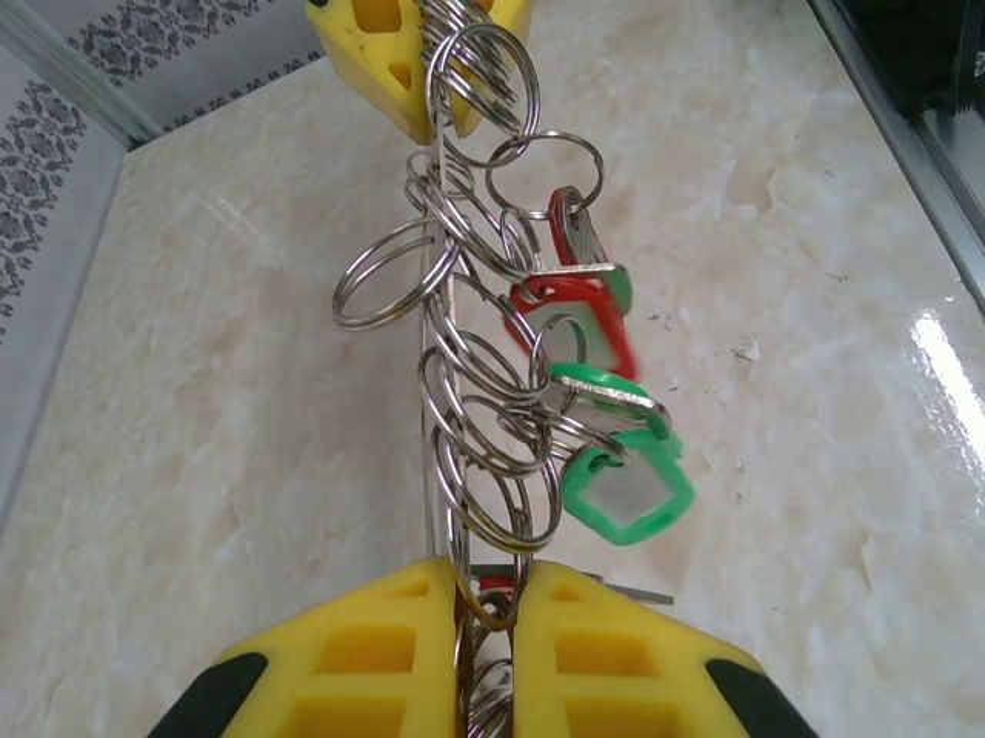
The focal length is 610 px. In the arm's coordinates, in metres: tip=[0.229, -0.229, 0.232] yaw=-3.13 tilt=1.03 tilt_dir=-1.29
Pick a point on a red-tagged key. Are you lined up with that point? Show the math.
Red-tagged key: at (573, 303)
Going straight down, the gripper lands at: (684, 673)
Offset right in the image ~ 0.018 m (measured parallel to the ground, though from here the point appears left of the landing spot)
Offset up in the image ~ 0.051 m
Image right, in the arm's axes = (cos(yaw), sin(yaw)) = (cos(-3.13), sin(-3.13)) = (-1.000, -0.012)
Image up, in the arm's axes = (-sin(yaw), cos(yaw)) = (0.012, -1.000)
Move = offset right * image right + offset up * image up = 0.018 * (-1.000, -0.012) + 0.051 * (0.012, -1.000) = (-0.017, -0.051) m
Goal = tip + move = (0.229, -0.229) + (-0.017, -0.051) = (0.212, -0.280) m
Distance to move = sqrt((-0.017)**2 + (-0.051)**2) = 0.054 m
Lined up (within 0.02 m)? 0.054 >= 0.02, so no
